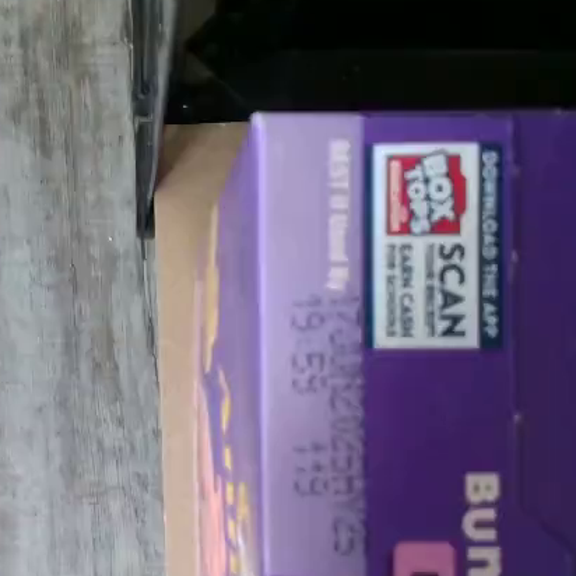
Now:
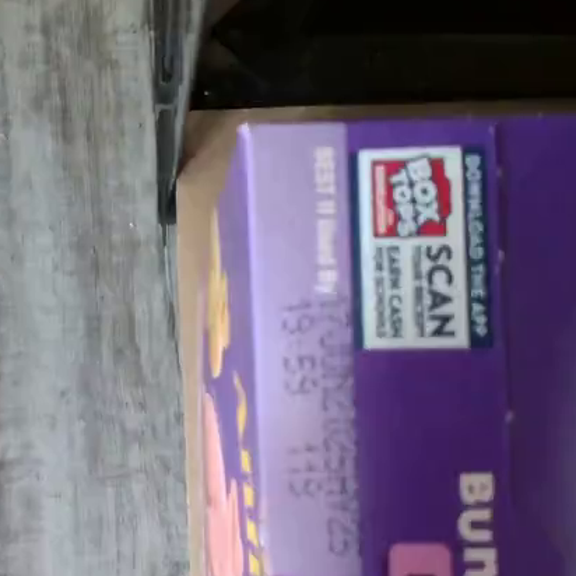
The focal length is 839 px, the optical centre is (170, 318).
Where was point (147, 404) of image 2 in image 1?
[125, 420]
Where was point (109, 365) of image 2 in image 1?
[87, 381]
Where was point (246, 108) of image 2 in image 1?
[224, 122]
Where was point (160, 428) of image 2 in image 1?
[138, 444]
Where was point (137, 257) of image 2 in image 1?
[116, 272]
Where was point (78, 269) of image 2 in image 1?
[56, 283]
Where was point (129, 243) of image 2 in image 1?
[107, 258]
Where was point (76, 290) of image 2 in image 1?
[53, 304]
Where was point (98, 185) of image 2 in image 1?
[76, 198]
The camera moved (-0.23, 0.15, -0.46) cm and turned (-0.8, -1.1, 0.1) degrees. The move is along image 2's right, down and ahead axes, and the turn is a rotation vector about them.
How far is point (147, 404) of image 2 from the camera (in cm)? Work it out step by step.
In image 1: (125, 420)
Lens distortion: small
Without the rotation = (125, 420) rotated by (0.8, 1.1, -0.1) degrees = (141, 408)
Parallax in x = 141 − 147 = -6 px, too small to triangulate
Depth by eye ≈ 37.9 cm
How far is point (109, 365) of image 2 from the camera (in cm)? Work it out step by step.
In image 1: (87, 381)
Lens distortion: small
Without the rotation = (87, 381) rotated by (0.8, 1.1, -0.1) degrees = (103, 369)
Parallax in x = 103 − 109 = -6 px, too small to triangulate
Depth by eye ≈ 37.8 cm
